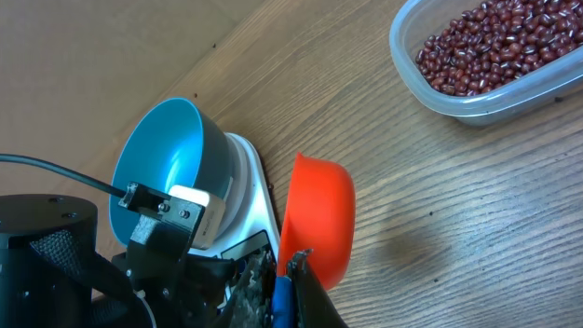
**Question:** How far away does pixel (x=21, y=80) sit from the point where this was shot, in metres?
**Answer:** It's roughly 0.506 m from the lens.

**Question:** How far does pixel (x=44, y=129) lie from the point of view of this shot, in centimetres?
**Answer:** About 59.9 cm from the camera.

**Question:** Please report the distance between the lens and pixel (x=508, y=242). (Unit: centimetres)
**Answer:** That's 21.4 cm.

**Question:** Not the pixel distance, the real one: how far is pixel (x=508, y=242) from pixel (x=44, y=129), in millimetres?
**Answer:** I'd say 768 mm.

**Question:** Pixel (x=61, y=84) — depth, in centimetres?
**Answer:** Estimated at 52.7 cm.

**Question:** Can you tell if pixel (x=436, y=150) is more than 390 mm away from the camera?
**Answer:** no

